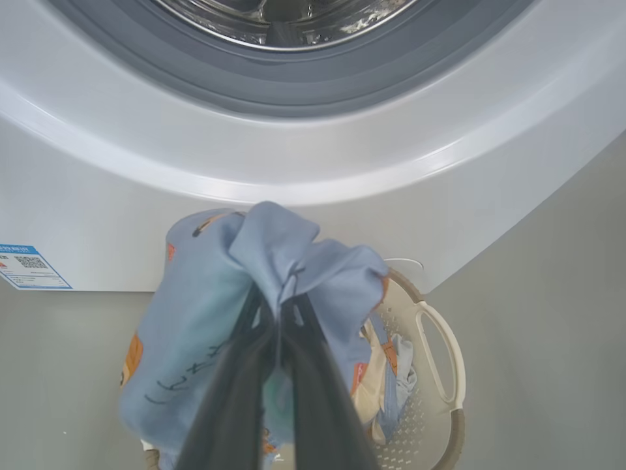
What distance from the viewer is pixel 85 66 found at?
176 mm

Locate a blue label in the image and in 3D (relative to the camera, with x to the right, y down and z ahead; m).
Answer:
[20,264], at (-0.320, 0.033, 0.321)

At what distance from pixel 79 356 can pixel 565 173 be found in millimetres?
548

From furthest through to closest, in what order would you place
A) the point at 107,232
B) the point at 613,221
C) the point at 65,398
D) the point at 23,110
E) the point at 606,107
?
the point at 613,221, the point at 65,398, the point at 107,232, the point at 606,107, the point at 23,110

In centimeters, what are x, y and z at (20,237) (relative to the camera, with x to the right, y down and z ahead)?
(-28.1, 0.3, 28.1)

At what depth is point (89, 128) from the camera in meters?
0.209

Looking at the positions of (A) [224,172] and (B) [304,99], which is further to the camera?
(A) [224,172]

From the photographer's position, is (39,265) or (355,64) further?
(39,265)

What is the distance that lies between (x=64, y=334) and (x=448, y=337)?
446 millimetres

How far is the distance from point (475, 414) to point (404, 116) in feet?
1.350

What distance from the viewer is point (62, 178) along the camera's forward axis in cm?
22.5

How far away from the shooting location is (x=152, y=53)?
7.08 inches

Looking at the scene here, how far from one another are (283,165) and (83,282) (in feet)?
0.982

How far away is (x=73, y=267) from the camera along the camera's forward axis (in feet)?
1.107

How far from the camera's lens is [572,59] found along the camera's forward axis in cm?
21.2

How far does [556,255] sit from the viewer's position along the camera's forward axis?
0.645m

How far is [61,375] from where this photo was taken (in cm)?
35.3

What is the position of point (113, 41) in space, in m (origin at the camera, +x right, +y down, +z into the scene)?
(-0.113, -0.110, 0.169)
